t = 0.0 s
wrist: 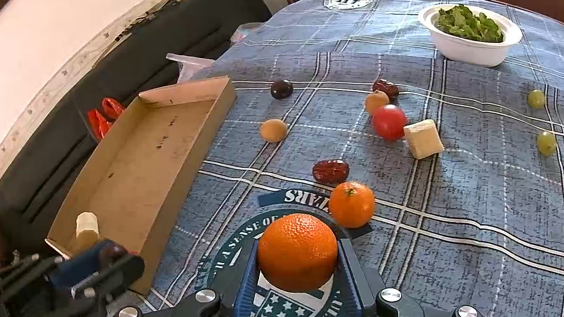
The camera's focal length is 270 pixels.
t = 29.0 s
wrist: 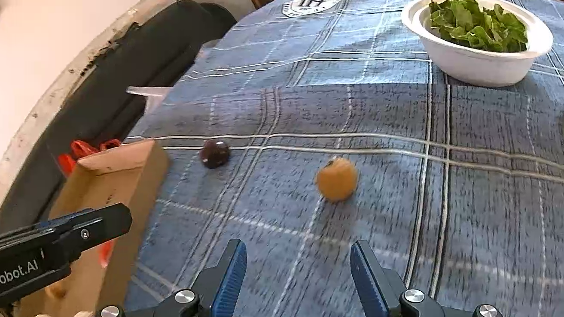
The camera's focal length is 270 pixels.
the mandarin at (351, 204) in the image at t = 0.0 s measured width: 3 cm.
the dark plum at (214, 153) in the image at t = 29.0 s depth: 23 cm.
